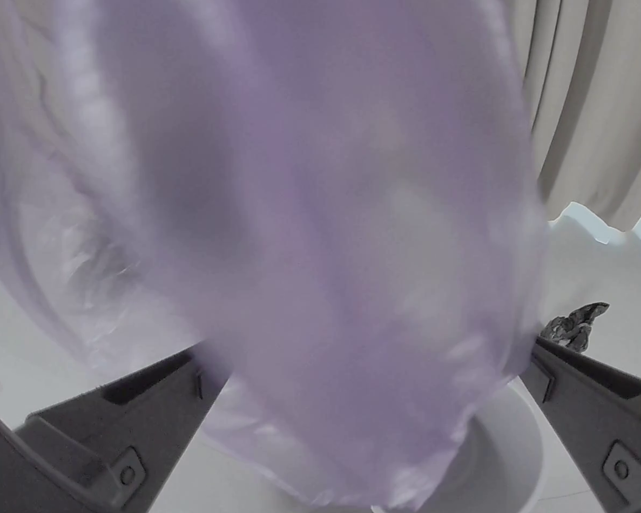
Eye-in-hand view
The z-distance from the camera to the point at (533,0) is 25.0 centimeters.
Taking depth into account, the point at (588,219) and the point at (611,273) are 19.5 centimeters apart.
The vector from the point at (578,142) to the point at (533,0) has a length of 36.0 centimeters.
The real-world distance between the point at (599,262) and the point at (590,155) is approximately 31.2 centimeters.
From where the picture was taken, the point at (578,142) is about 44.0 centimeters away.
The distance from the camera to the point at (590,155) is 45.7 centimeters.
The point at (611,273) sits 52.2 centimeters from the camera.
